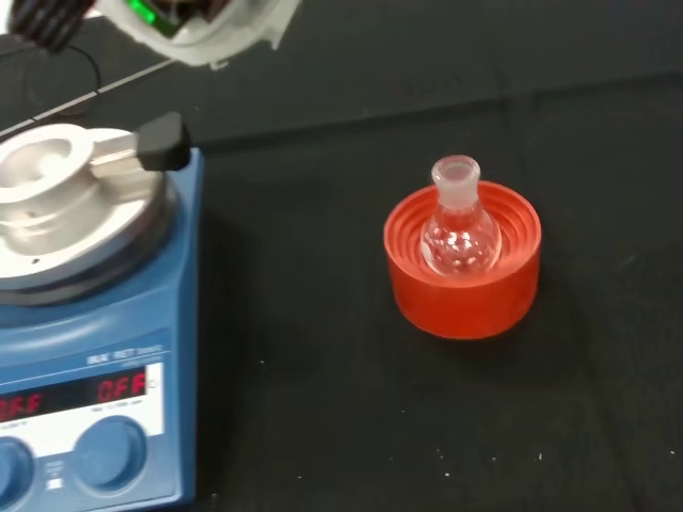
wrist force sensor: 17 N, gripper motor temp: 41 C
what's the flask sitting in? a red ribbed stand
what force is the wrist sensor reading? 17 N
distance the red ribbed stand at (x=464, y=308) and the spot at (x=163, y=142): Somewhere around 20.7 cm.
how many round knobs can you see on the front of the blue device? two
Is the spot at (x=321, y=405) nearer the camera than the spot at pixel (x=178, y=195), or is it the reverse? The closer one is the spot at (x=321, y=405).
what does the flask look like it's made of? It looks like clear glass.
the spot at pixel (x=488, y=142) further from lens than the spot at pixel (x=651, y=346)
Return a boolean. True
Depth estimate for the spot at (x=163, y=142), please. Around 39.9 cm.
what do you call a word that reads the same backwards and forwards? It's called a palindrome.
